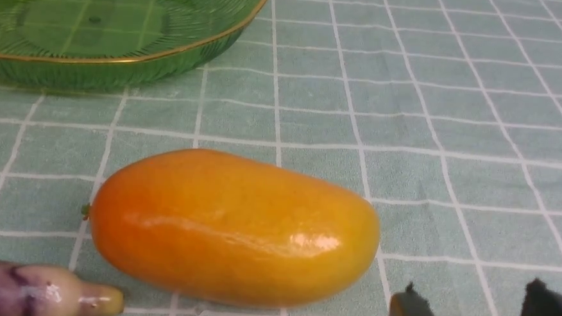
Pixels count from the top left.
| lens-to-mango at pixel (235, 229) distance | 209 millimeters. |
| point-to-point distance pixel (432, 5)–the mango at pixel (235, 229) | 359 millimeters. |
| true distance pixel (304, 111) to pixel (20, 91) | 171 millimeters. |
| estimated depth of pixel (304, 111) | 365 millimeters. |
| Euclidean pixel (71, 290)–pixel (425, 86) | 276 millimeters. |
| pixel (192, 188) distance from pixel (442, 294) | 127 millimeters. |
